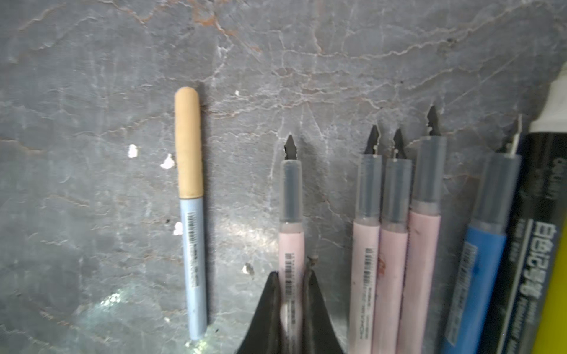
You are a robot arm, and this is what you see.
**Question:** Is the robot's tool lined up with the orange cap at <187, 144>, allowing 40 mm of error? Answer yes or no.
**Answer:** no

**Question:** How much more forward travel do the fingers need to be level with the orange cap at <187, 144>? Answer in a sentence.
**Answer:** In the pointing direction, the distance still to close between the jaws and the orange cap at <187, 144> is 4.5 cm.

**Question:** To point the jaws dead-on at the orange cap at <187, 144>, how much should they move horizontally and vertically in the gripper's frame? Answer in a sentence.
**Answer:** The alignment correction needed for the orange cap at <187, 144> in the tool frame is 5.5 cm left and 4.9 cm up.

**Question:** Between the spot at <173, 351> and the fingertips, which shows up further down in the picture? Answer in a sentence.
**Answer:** In the picture, the spot at <173, 351> appears further down.

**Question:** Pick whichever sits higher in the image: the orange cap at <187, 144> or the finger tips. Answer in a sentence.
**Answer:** In the image, the orange cap at <187, 144> appears higher than the finger tips.

